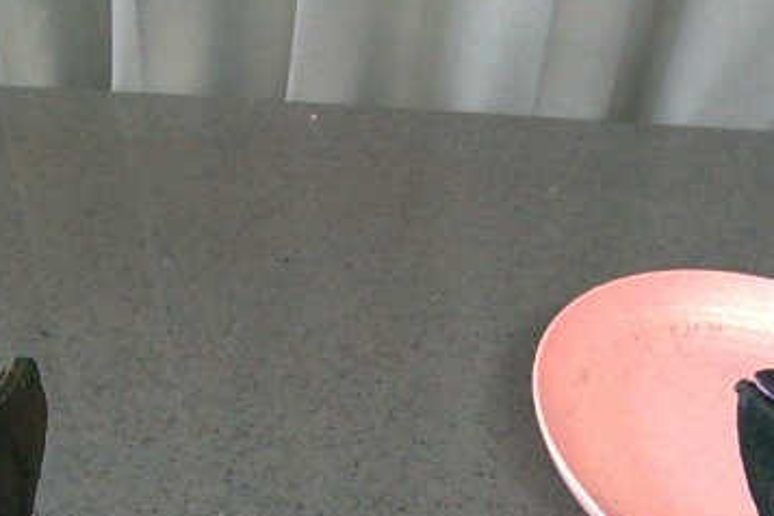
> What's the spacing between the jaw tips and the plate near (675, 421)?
My estimate: 0.371 meters.
